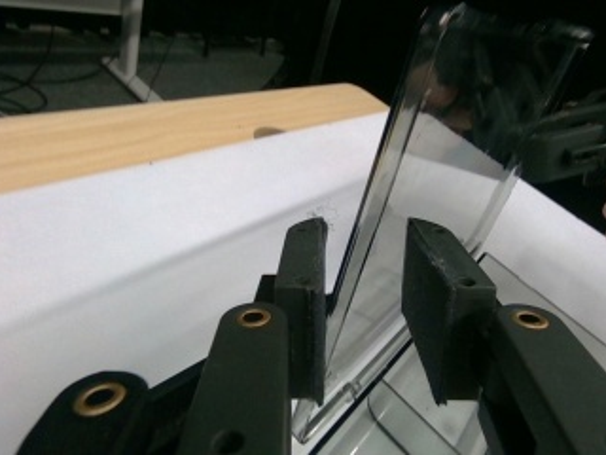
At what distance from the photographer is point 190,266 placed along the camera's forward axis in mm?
227

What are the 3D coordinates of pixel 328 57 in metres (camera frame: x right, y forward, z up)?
(0.089, 1.392, 0.576)

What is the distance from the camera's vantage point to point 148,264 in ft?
0.72

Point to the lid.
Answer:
(440,171)

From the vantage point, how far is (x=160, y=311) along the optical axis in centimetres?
20.0

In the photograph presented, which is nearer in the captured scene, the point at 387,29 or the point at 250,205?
the point at 250,205

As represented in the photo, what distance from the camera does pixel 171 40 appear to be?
82.25 inches

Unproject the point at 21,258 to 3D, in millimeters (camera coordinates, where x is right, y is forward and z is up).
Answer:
(-129, 197, -14)

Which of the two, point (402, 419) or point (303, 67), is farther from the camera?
point (303, 67)

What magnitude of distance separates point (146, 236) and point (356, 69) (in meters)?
1.25

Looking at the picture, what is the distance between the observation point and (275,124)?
0.42m

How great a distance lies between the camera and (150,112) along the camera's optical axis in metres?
0.36

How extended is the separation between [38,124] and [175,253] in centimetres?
16.2

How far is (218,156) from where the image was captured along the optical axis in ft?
1.02

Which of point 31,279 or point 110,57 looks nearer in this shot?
point 31,279

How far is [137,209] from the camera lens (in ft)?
0.80

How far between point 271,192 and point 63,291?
0.15 m

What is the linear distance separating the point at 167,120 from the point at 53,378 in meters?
0.25
